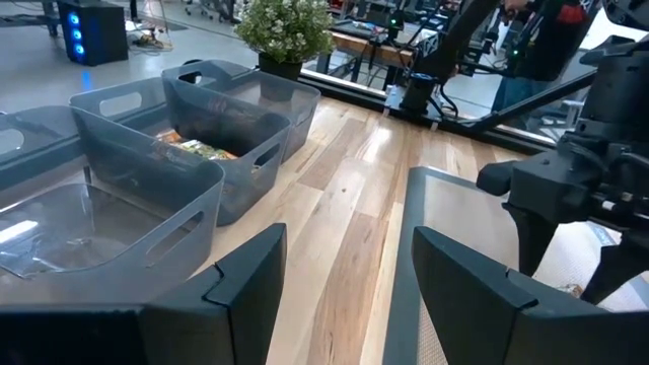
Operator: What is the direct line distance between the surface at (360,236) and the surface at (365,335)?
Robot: 0.118 meters
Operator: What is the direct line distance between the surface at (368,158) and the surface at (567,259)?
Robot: 0.292 meters
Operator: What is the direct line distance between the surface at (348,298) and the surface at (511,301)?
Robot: 0.235 meters
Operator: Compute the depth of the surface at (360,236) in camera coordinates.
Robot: 0.358 meters
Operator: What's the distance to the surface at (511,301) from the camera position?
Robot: 0.063 meters
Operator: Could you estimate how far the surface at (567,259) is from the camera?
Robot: 0.396 meters
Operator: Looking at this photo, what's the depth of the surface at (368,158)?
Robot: 0.524 meters
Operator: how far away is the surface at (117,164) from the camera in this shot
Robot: 0.319 meters
